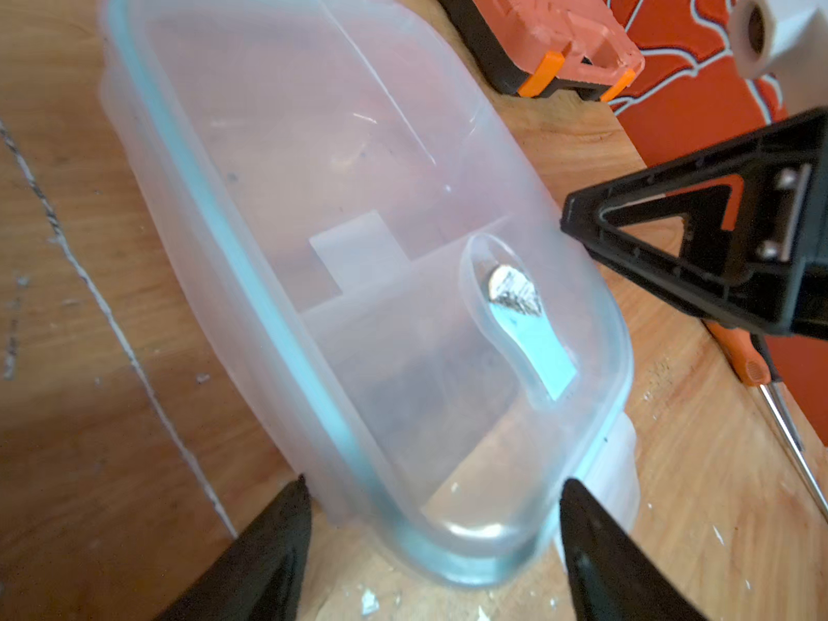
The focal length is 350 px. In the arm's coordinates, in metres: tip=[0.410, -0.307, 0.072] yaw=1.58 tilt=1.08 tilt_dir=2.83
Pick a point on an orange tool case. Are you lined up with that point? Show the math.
Orange tool case: pixel (541, 46)
Spot straight below the gripper: (363, 502)
Gap right in the picture ≈ 0.100 m
Gap up in the picture ≈ 0.306 m
Picture right, in the arm's axes = (cos(yaw), sin(yaw)) = (cos(1.58), sin(1.58)) = (-0.009, 1.000)
Picture up, in the arm's axes = (-sin(yaw), cos(yaw)) = (-1.000, -0.009)
Move = gap right × picture right + gap up × picture up = 0.100 × (-0.009, 1.000) + 0.306 × (-1.000, -0.009) = (-0.307, 0.097) m
New position = tip + move = (0.410, -0.307) + (-0.307, 0.097) = (0.103, -0.210) m
Distance to move = √((-0.307)² + 0.097²) = 0.322 m
Lined up (within 0.02 m)? 0.322 ≥ 0.02, so no
